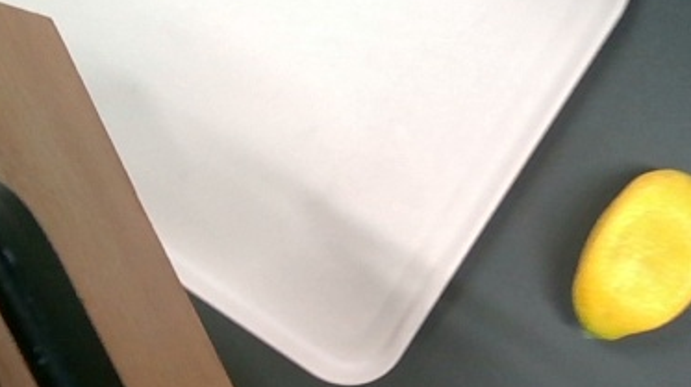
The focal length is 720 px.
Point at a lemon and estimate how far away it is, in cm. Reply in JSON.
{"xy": [649, 254], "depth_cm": 32.1}
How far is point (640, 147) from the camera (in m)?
0.35
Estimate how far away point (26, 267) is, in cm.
11.6
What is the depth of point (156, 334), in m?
0.20
